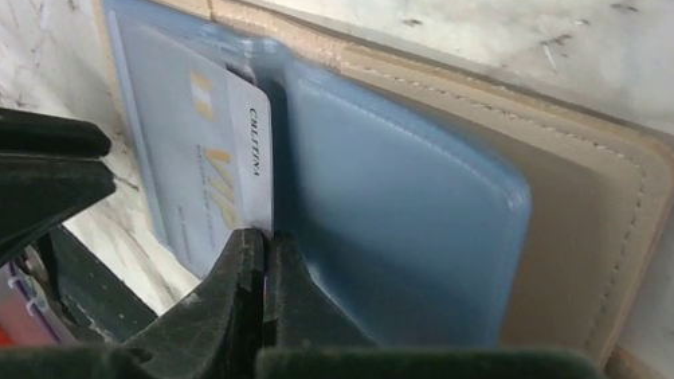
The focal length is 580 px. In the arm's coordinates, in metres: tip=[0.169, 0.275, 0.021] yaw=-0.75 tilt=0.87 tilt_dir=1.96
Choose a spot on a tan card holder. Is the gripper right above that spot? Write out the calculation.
Tan card holder: at (602, 171)
Going straight down, the gripper lands at: (299, 225)
Error right in the image ≈ 0.068 m
Error up in the image ≈ 0.049 m
Image right, in the arm's axes = (cos(yaw), sin(yaw)) = (cos(-0.75), sin(-0.75)) = (0.732, -0.682)
Image up, in the arm's axes = (-sin(yaw), cos(yaw)) = (0.682, 0.732)
Move = error right × image right + error up × image up = 0.068 × (0.732, -0.682) + 0.049 × (0.682, 0.732) = (0.083, -0.011) m
Goal = tip + move = (0.169, 0.275) + (0.083, -0.011) = (0.252, 0.264) m
Length of the move = √(0.083² + (-0.011)²) = 0.084 m
Lined up (within 0.02 m)? 0.084 ≥ 0.02, so no
